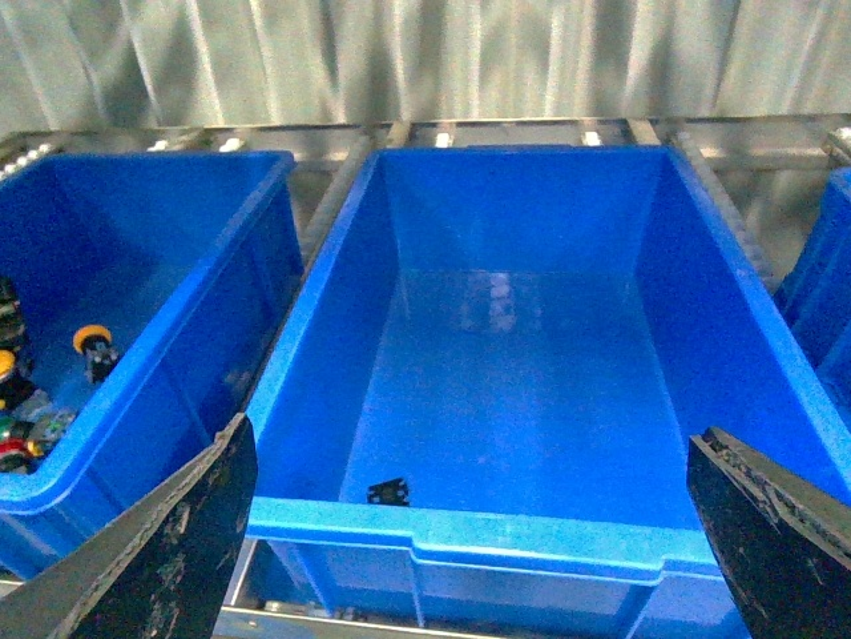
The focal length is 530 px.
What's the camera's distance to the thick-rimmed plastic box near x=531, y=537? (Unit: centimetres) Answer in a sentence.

Measured from the camera, the thick-rimmed plastic box near x=531, y=537 is 25.9 centimeters away.

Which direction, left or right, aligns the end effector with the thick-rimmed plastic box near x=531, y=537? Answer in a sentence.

To reach the thick-rimmed plastic box near x=531, y=537, the hand has to go right.

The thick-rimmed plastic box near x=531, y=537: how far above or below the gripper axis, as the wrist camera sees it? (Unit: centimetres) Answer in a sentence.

The gripper's vertical error to the thick-rimmed plastic box near x=531, y=537, expressed in its own frame, is 15.0 centimeters down.

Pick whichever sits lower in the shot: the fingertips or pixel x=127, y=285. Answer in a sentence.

The fingertips are lower in the shot.

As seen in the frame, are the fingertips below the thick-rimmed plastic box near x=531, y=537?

No.

